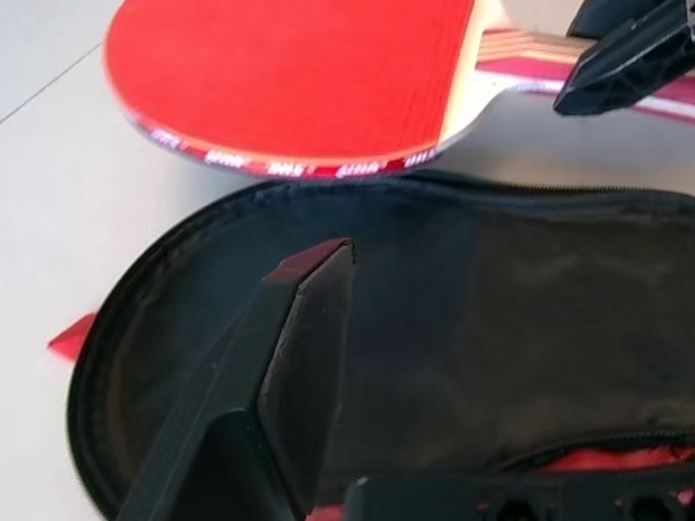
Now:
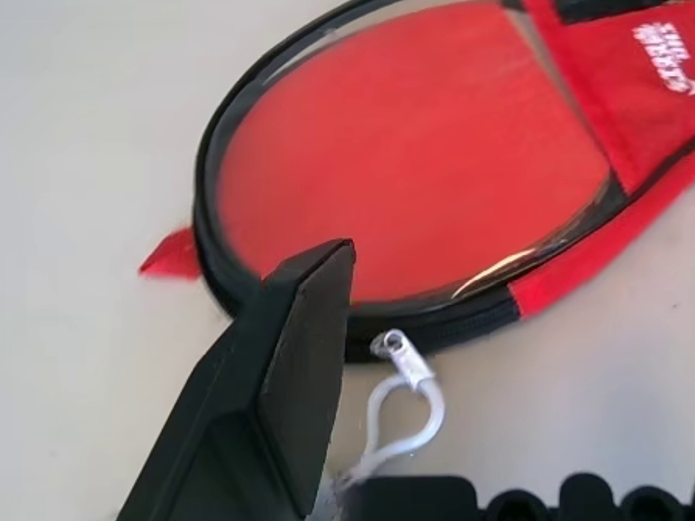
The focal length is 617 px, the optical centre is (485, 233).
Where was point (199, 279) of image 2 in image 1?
hidden
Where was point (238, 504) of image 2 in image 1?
on the gripper
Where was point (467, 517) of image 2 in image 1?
on the gripper
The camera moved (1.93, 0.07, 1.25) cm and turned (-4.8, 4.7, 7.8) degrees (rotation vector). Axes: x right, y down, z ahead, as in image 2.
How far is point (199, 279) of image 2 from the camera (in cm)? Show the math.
Same point in image 1: hidden, so can't triangulate
Depth ≈ 24.5 cm
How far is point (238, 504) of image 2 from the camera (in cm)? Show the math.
Same point in image 1: it moves with the camera, so can't triangulate
Depth ≈ 7.8 cm
